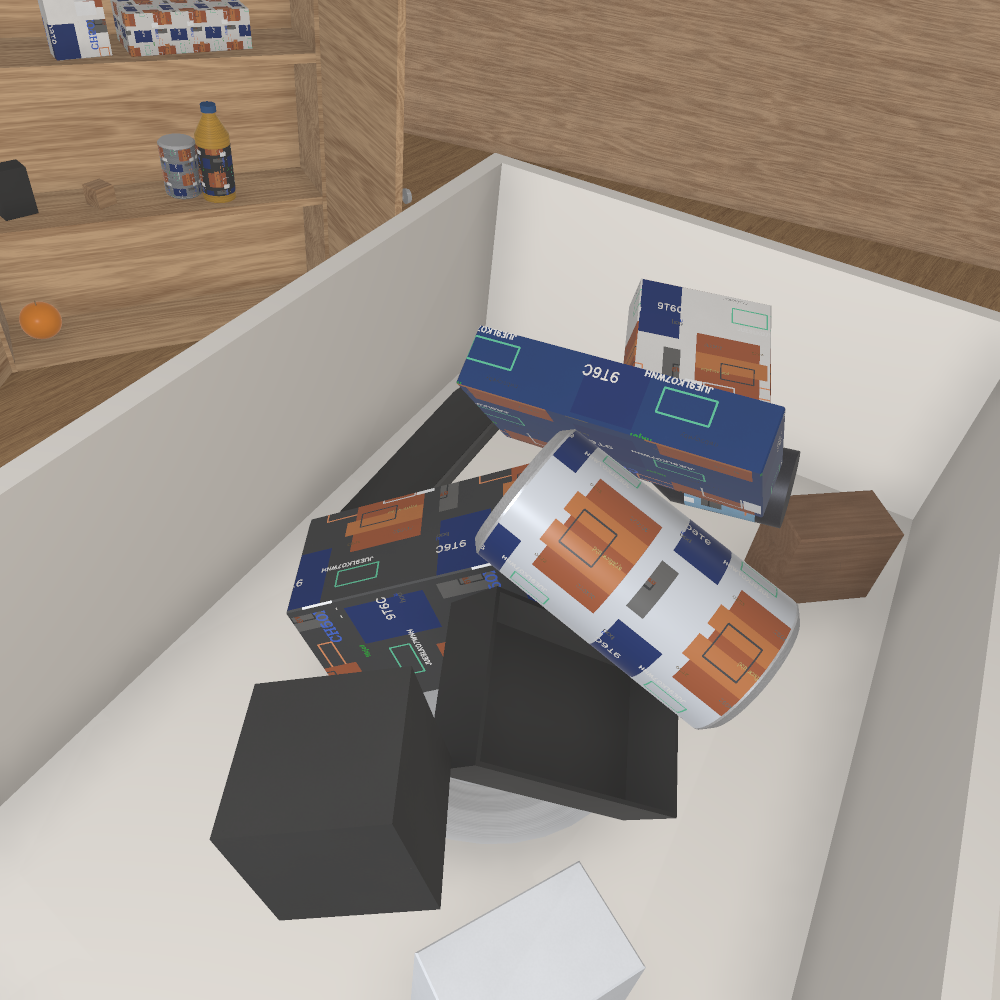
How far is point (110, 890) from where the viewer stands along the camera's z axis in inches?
15.70

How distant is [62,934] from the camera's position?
383 millimetres

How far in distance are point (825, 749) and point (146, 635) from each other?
0.391m

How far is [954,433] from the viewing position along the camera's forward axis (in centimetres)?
58.9

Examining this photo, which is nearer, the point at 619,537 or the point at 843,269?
the point at 619,537

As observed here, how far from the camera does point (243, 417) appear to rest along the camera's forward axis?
47.3cm

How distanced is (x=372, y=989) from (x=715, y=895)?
17.2 cm

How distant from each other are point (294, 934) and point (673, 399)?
1.026 feet

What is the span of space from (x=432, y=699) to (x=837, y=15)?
8.296ft

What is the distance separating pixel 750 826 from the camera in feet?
1.487

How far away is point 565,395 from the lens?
0.448 m

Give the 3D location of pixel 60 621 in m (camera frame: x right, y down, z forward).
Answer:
(-0.210, 0.058, 0.407)

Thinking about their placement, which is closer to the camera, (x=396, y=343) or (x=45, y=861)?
(x=45, y=861)

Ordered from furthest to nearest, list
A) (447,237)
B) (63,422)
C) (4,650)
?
(63,422) > (447,237) > (4,650)

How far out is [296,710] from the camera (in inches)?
11.84

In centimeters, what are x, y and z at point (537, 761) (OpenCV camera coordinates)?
(1.7, 11.9, 38.8)

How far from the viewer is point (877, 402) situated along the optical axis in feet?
1.979

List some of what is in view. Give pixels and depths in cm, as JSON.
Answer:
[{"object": "block", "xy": [826, 546], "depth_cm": 53.0}]
